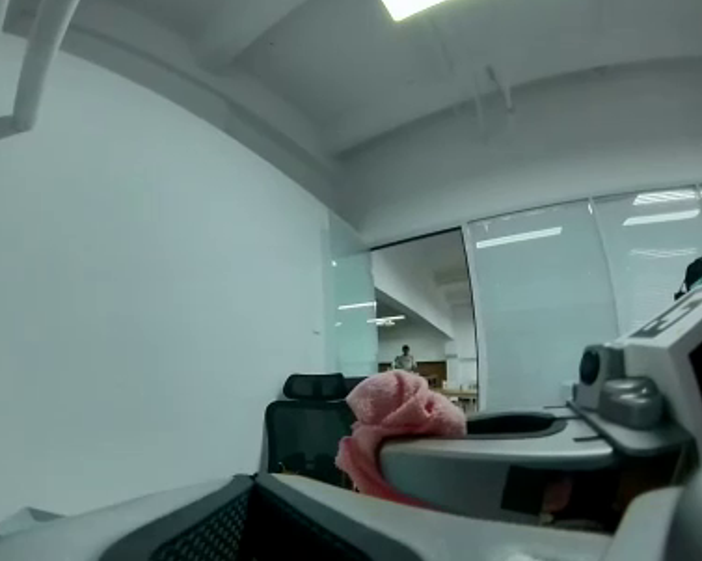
Point (393, 394) and point (345, 101): which one is nearer to the camera?
Answer: Point (393, 394).
Not the pixel distance, the real one: how far is point (323, 153) from point (442, 295)?
Answer: Approximately 283 cm.
Is point (172, 547) farther from the camera than point (323, 153), or is it the other way around?
Answer: Point (323, 153), it's more distant.
